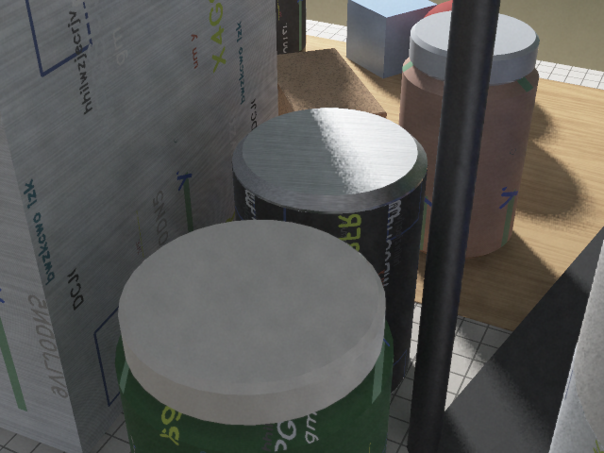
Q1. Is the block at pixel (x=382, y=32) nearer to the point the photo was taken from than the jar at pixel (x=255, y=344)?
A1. No.

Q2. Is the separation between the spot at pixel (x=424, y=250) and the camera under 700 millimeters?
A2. Yes.

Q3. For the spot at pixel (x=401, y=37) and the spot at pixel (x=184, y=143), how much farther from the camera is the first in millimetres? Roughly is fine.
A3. 261 millimeters.

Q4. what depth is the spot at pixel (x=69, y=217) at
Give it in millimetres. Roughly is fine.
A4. 279 millimeters.

